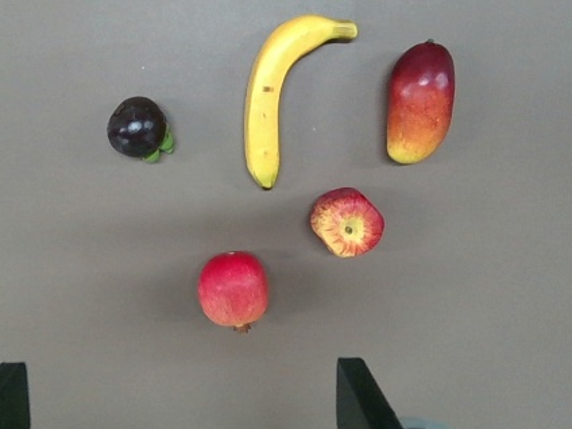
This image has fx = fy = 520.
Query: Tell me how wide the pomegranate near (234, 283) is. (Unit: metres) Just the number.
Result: 0.071
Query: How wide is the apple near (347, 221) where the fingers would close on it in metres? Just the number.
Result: 0.072
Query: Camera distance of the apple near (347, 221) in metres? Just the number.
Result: 0.518
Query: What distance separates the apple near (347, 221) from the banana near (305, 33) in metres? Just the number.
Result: 0.192
